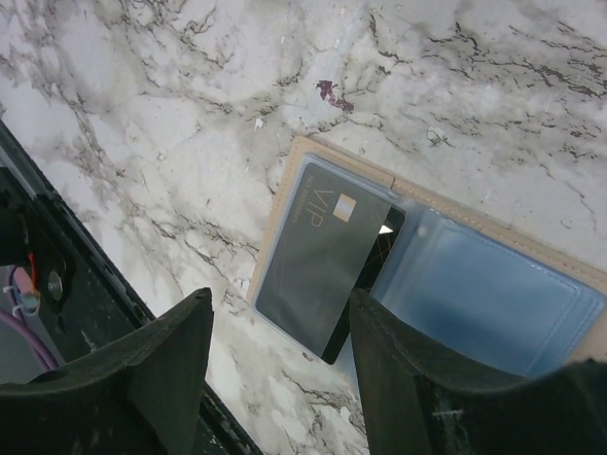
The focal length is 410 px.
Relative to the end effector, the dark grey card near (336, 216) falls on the right.
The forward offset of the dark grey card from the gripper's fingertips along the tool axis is 4.9 centimetres.
